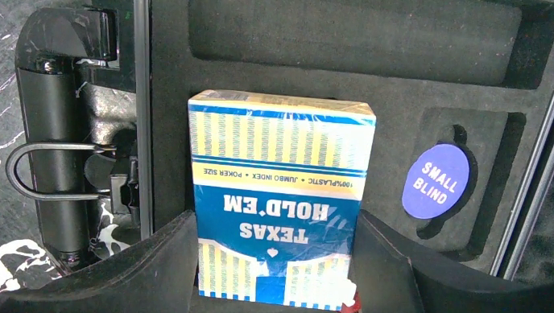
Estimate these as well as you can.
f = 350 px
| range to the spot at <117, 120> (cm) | 18.3 |
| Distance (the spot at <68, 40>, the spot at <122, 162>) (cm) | 5.0 |
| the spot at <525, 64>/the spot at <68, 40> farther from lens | spot at <525, 64> |
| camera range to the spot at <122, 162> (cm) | 14.6 |
